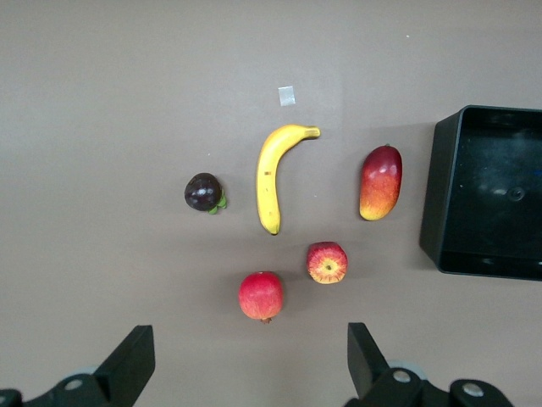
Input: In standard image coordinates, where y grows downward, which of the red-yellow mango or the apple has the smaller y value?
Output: The red-yellow mango
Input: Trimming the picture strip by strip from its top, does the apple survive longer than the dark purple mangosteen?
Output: Yes
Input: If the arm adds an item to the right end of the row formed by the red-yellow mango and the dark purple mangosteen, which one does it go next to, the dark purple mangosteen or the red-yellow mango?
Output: The red-yellow mango
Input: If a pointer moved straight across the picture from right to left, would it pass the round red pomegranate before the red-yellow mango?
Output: No
